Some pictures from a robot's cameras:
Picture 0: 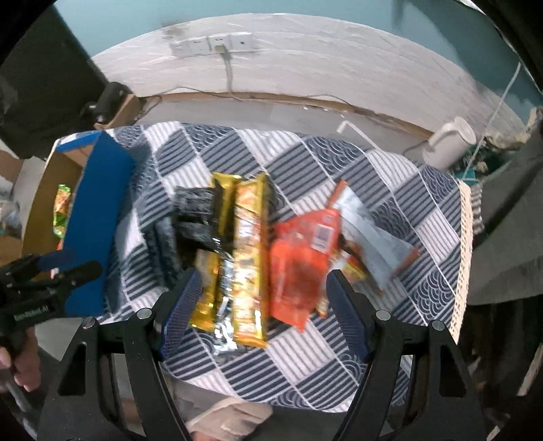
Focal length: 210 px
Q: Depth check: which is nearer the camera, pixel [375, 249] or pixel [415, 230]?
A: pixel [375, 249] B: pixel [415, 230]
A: A
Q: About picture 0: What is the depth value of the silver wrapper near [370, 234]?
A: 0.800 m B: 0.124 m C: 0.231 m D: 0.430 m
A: C
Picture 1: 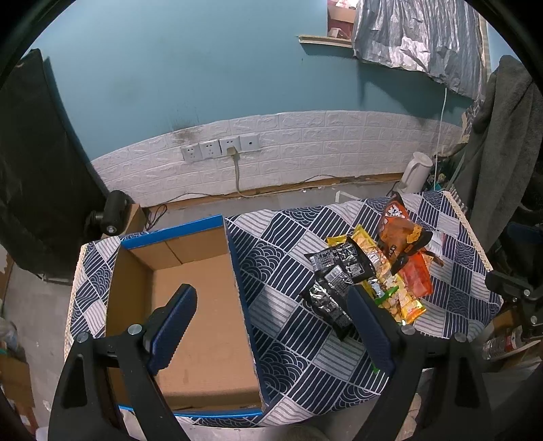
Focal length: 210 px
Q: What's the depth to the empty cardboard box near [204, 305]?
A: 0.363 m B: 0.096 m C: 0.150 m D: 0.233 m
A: A
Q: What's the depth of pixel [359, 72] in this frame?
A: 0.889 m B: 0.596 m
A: B
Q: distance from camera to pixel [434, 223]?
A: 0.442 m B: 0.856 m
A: A
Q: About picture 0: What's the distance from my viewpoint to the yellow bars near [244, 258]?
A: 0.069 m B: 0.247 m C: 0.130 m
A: B
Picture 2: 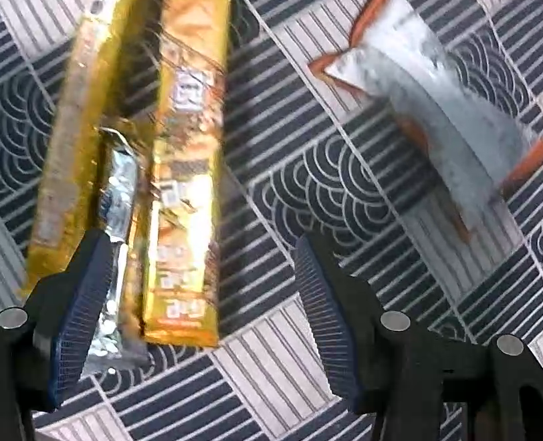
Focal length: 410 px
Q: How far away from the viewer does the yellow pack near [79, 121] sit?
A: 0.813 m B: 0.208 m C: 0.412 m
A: B
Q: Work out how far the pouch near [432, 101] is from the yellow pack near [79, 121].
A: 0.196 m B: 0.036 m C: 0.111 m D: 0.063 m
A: A
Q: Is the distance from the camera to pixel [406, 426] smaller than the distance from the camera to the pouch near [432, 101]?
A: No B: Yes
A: B
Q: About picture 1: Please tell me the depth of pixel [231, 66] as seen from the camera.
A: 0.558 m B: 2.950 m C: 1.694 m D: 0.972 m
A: A
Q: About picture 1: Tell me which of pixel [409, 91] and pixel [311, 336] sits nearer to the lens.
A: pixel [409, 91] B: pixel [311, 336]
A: B
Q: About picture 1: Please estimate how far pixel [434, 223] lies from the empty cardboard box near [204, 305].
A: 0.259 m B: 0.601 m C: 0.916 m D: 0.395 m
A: B
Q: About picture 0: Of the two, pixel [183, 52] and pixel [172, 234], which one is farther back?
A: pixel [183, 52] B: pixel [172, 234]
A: A
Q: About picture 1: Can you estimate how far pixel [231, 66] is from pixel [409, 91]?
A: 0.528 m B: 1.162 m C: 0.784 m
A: C
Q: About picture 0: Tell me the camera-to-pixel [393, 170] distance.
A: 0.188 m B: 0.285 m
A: B
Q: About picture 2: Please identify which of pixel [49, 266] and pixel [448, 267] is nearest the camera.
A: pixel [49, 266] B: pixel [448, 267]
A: A
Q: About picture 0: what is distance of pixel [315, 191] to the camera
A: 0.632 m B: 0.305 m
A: B
